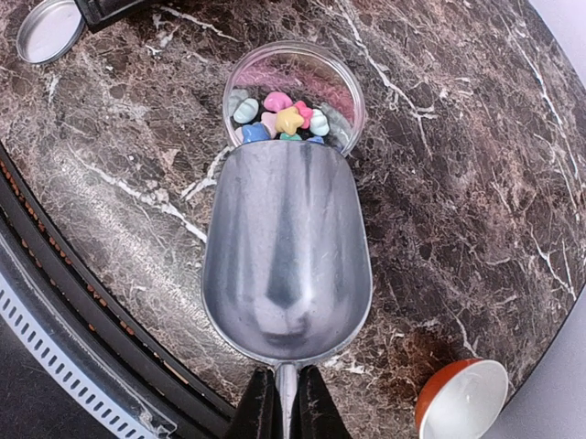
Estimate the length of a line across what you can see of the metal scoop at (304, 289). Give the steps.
Real span ≈ 5.7 cm
Edge pixels: (202, 289), (371, 289)
Span in pixels = 371 − 202 = 169 px
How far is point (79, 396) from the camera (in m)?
0.237
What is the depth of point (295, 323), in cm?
9.1
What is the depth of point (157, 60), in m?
0.249
